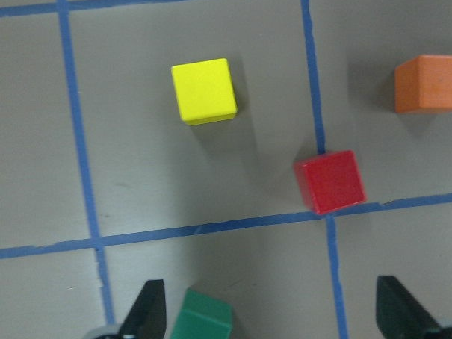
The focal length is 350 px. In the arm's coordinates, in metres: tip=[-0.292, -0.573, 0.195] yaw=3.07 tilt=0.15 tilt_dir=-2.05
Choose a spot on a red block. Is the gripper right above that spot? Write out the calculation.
Red block: pixel (329, 180)
Going straight down, the gripper lands at: (243, 222)
Offset right in the picture ≈ 0.076 m
Offset up in the picture ≈ 0.043 m
Picture right, in the arm's axes = (cos(yaw), sin(yaw)) = (cos(3.07), sin(3.07)) = (-0.997, 0.072)
Picture up, in the arm's axes = (-sin(yaw), cos(yaw)) = (-0.072, -0.997)
Move = offset right × picture right + offset up × picture up = 0.076 × (-0.997, 0.072) + 0.043 × (-0.072, -0.997) = (-0.079, -0.037) m
Target = tip + move = (-0.292, -0.573) + (-0.079, -0.037) = (-0.371, -0.610) m
Distance to move = √((-0.079)² + (-0.037)²) = 0.087 m
Lined up (within 0.02 m)? 0.087 ≥ 0.02, so no
